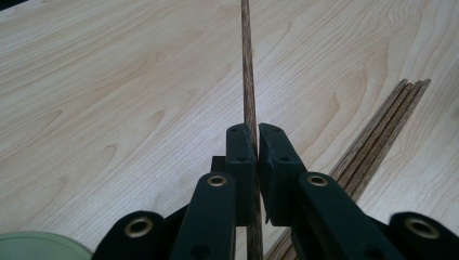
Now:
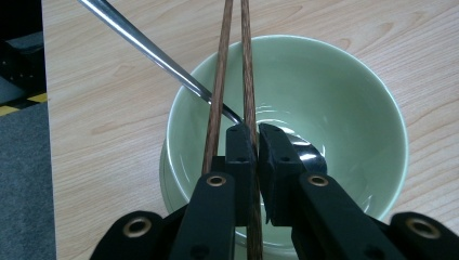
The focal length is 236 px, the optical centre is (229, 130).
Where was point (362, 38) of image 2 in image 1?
[130, 139]
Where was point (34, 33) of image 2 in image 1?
out of view
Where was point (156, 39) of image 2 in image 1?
out of view
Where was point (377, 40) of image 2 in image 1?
[146, 138]
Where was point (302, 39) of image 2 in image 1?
out of view
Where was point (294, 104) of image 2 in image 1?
out of view
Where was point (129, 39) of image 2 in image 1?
out of view
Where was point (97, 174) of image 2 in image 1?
out of view
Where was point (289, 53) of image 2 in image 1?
out of view
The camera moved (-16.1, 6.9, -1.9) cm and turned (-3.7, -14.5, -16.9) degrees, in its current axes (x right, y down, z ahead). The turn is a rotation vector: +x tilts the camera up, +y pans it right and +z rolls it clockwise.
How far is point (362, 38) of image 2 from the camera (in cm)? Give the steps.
In image 1: (130, 139)
Lens distortion: small
Without the rotation = (130, 139) rotated by (3.7, 14.5, 16.9) degrees = (197, 105)
Parallax in x = 197 - 362 = -165 px
Pixels from centre = 197 - 229 = -32 px
Depth = (focal length · move right - pixels from centre · move ahead) / parallax = (236 · (-16.1) - (-32) · (-1.9)) / (-165) = (-3799.6 - 60.8) / (-165) = -3860.4 / (-165) = 23.4 cm
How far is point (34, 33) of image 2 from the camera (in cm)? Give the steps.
In image 1: out of view, so can't triangulate
Depth by eye ≈ 109.6 cm
